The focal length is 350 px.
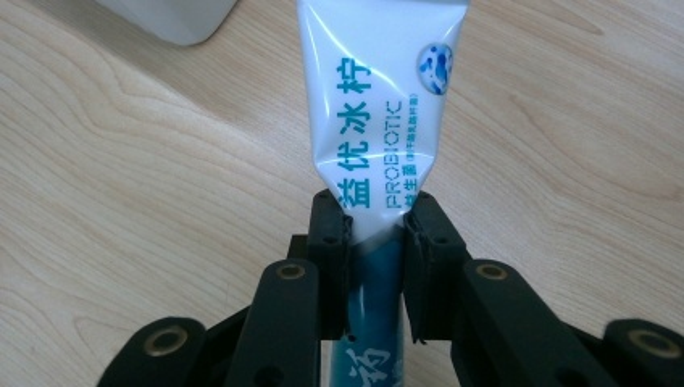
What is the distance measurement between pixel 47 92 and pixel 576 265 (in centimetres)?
30.5

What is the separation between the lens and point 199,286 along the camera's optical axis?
0.181 m

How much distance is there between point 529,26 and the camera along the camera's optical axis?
0.656 ft

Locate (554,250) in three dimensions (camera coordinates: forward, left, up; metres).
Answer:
(0.183, -0.112, -0.030)

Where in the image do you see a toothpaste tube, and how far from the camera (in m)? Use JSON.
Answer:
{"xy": [379, 104], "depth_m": 0.081}

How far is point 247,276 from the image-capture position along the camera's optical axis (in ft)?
0.595

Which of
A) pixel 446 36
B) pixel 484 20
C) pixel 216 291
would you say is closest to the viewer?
pixel 446 36

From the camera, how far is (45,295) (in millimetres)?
180

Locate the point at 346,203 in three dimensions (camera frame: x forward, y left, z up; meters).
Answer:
(0.089, -0.001, -0.002)

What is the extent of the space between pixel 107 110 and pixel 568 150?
25.6 cm

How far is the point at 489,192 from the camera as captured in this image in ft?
0.614

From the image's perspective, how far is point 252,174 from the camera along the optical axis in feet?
0.619

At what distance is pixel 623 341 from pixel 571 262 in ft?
0.485

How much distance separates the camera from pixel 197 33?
195 mm

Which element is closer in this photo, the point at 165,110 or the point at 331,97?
the point at 331,97

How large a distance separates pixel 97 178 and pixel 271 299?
17.6 centimetres

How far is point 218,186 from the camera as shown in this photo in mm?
188

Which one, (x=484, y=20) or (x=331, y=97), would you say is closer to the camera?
(x=331, y=97)
